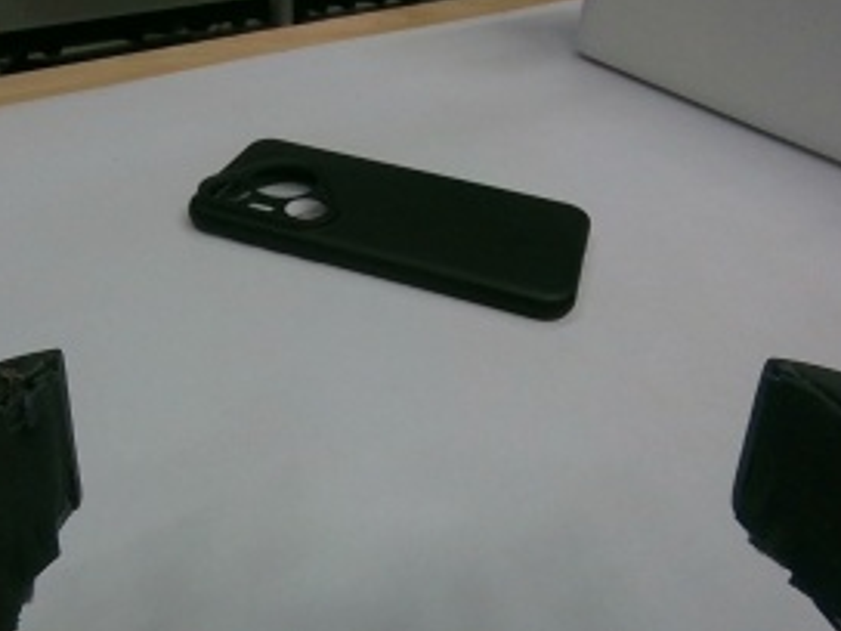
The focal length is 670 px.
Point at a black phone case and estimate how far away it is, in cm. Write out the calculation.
Position in the image: (480, 242)
Opposite edges: (213, 176), (579, 268)
Span in the image = sqrt((579 - 213)^2 + (268 - 176)^2) = 377 px
Actual span: about 15.9 cm
Distance from the camera = focal length * actual span / span in the image = 670 * 15.9 / 377 = 28.3 cm
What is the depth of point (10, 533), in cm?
7.5
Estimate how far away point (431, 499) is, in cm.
19.2
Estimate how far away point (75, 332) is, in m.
0.24
